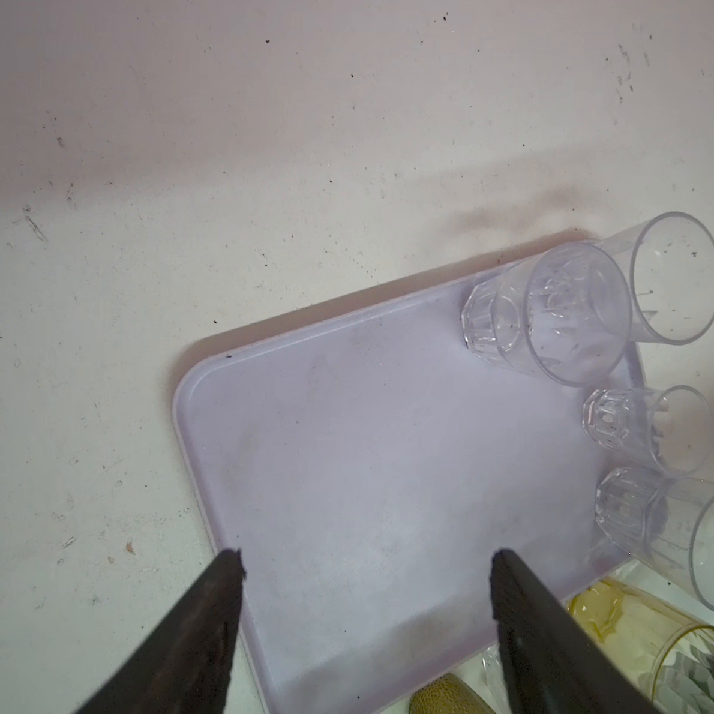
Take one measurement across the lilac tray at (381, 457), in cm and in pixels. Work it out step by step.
Real span ≈ 27.1 cm
Edges: (349, 313), (461, 660)
Apparent span = sqrt((461 - 349)^2 + (660 - 313)^2) = 365 px
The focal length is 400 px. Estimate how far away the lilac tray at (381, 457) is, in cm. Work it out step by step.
Distance = focal length * real span / apparent span = 400 * 27.1 / 365 = 29.7 cm
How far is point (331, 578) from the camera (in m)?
0.296
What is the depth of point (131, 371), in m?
0.261
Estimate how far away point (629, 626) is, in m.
0.305
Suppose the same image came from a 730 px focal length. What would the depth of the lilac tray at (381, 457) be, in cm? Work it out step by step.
Distance = focal length * real span / apparent span = 730 * 27.1 / 365 = 54.2 cm
